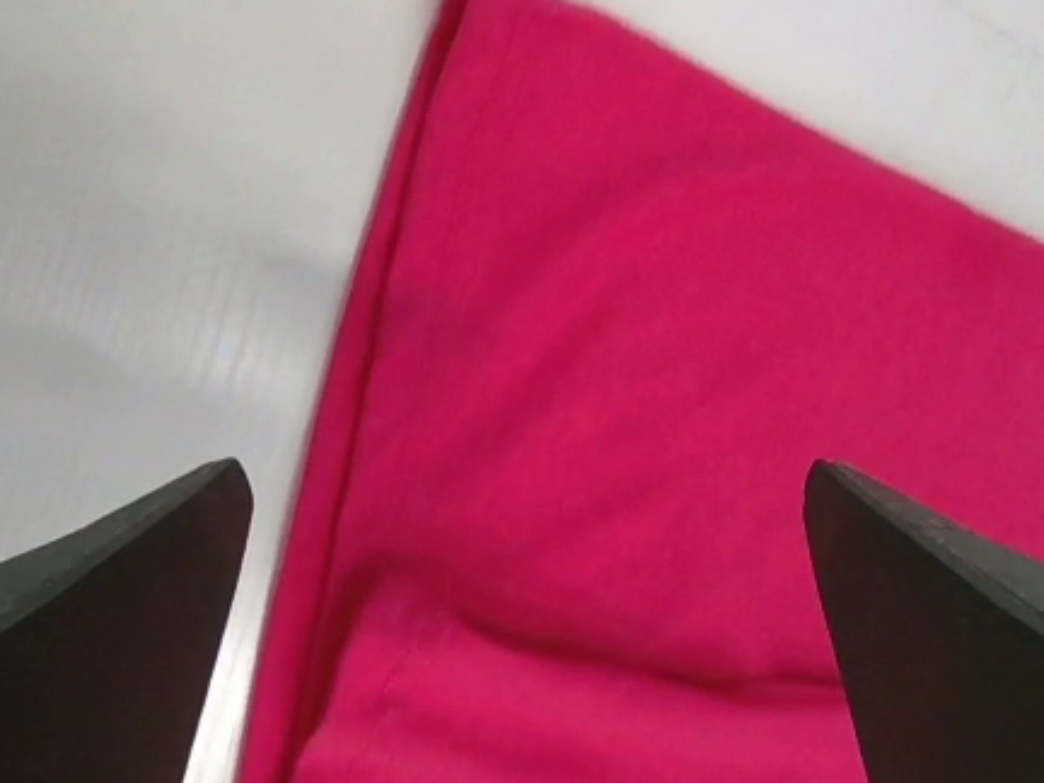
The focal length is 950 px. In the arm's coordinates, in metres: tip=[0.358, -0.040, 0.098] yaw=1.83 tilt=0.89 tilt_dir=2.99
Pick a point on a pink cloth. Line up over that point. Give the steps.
Pink cloth: at (552, 704)
Spot straight below the gripper: (377, 418)
Offset right in the picture: about 0.044 m
Offset up in the picture: about -0.076 m
Picture right, in the arm's axes = (cos(yaw), sin(yaw)) = (cos(1.83), sin(1.83)) = (-0.256, 0.967)
Picture up, in the arm's axes = (-sin(yaw), cos(yaw)) = (-0.967, -0.256)
Move = offset right * picture right + offset up * picture up = 0.044 * (-0.256, 0.967) + (-0.076) * (-0.967, -0.256) = (0.062, 0.062) m
Goal = tip + move = (0.358, -0.040) + (0.062, 0.062) = (0.420, 0.022) m
Distance to move = sqrt(0.062^2 + 0.062^2) = 0.088 m
Lined up already (within 0.02 m)? 0.088 >= 0.02, so no
